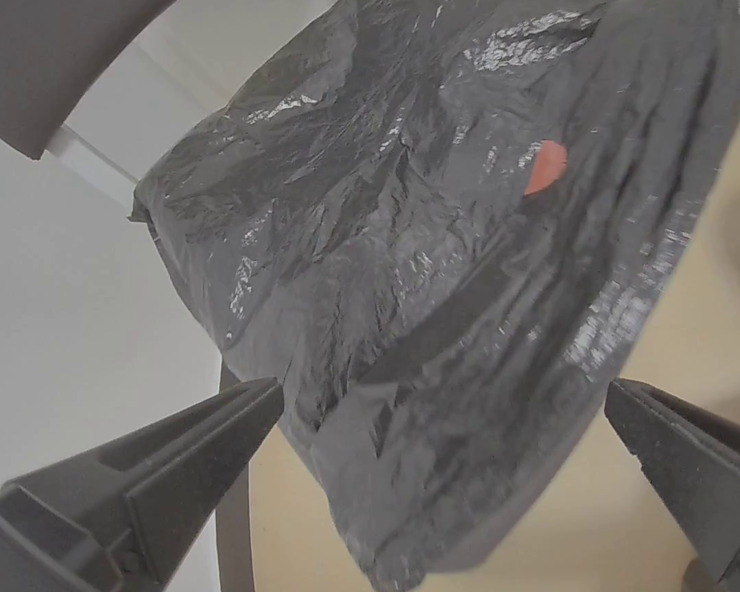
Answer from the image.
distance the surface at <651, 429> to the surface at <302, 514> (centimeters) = 79.1
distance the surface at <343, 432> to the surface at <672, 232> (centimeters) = 16.2
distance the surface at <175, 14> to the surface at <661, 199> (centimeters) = 61.1
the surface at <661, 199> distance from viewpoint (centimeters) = 10.9
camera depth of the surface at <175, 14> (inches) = 15.2
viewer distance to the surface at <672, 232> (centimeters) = 10.7
